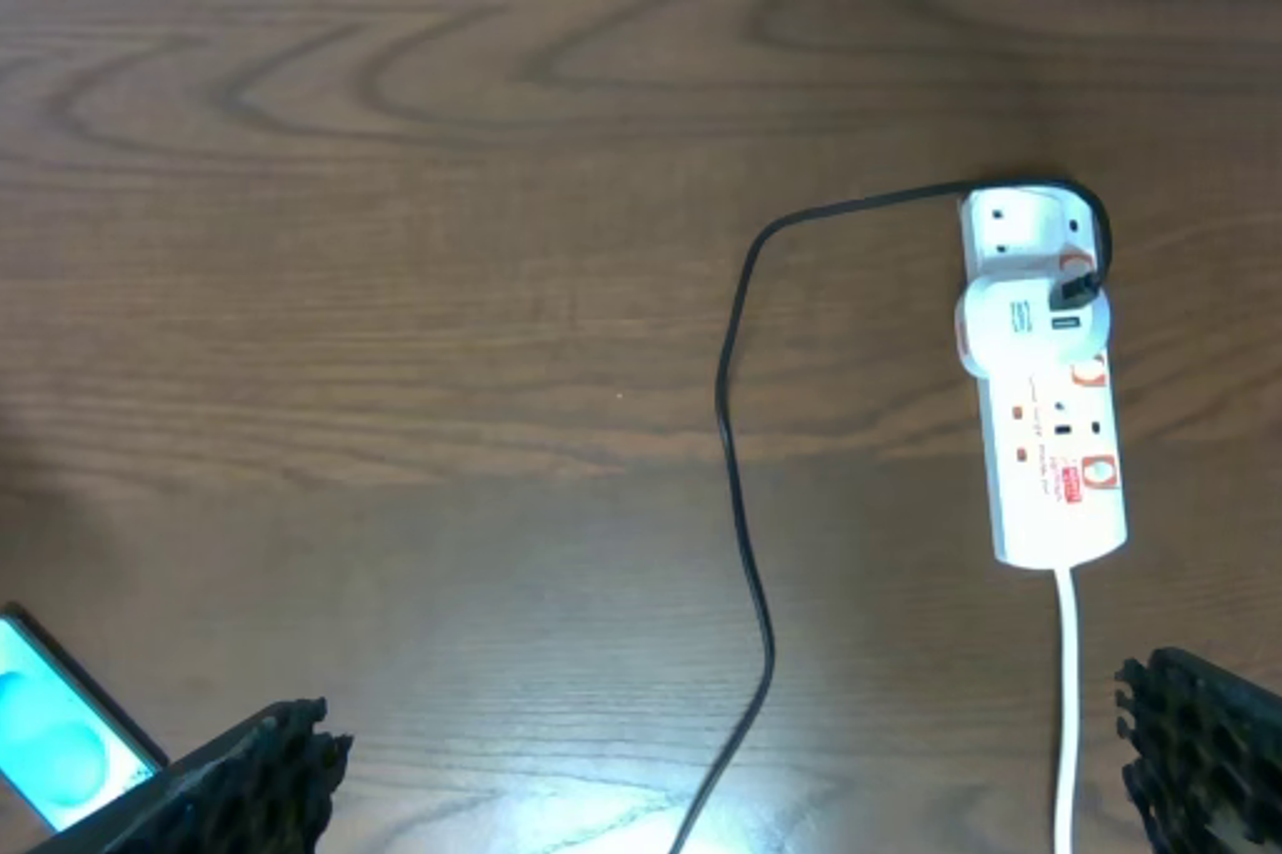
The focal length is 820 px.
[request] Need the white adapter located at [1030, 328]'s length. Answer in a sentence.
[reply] The actual length of the white adapter located at [1030, 328] is close to 20.2 centimeters.
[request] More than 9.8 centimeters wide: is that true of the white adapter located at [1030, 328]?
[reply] No.
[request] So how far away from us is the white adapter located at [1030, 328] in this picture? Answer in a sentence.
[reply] The white adapter located at [1030, 328] has a depth from the camera of 39.6 centimeters.
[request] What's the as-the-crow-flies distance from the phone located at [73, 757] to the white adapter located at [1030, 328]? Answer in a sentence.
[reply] distance from the phone located at [73, 757] to the white adapter located at [1030, 328] is roughly 58.8 centimeters
